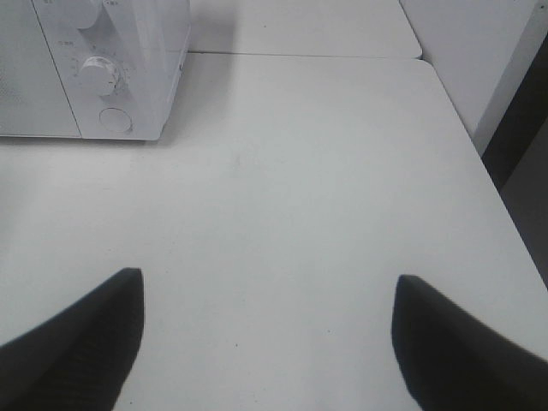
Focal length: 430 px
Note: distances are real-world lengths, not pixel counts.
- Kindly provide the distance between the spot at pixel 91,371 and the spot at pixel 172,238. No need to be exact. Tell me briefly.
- Around 363 millimetres.
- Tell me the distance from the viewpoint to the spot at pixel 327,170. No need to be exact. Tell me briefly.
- 510 millimetres.
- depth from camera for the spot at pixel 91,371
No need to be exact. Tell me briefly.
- About 79 millimetres.
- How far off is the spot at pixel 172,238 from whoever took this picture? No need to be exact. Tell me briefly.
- 436 millimetres.
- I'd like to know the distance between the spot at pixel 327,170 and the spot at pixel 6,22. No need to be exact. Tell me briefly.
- 363 millimetres or so.
